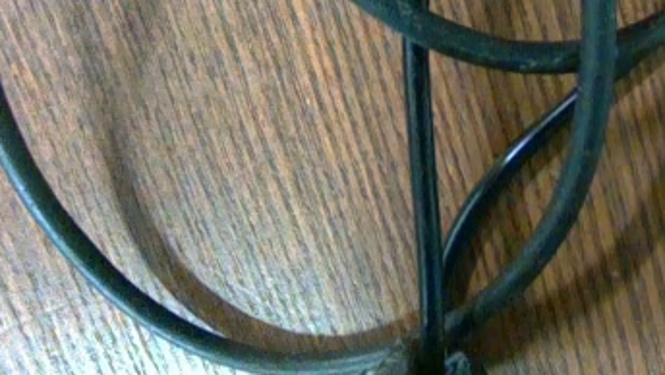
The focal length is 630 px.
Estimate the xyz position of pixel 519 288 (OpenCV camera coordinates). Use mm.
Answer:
(28, 15, 93)

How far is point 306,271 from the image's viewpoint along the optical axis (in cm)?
10.4

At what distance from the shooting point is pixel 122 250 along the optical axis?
0.11 metres

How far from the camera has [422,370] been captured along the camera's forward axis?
0.09 m

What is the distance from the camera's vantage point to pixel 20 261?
0.372 ft

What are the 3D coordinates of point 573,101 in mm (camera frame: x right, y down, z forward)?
(35, -13, 88)

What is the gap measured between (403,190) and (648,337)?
0.05m

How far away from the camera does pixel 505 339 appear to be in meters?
0.10

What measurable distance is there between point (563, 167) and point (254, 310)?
5.5 centimetres

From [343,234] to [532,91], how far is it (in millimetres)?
37

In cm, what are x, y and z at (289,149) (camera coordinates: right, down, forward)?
(-0.6, -0.6, 10.0)

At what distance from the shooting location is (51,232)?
0.349 ft

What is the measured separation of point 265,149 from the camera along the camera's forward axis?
0.10 metres

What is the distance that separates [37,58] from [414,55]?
5.9 centimetres

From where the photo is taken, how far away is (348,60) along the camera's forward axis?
0.310ft

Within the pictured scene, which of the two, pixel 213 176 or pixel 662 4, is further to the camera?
pixel 213 176

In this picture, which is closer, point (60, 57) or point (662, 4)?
point (662, 4)

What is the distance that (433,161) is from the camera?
93 mm

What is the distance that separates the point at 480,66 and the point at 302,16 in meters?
0.03

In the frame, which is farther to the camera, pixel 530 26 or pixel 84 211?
pixel 84 211

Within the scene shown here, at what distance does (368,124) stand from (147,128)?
0.04m
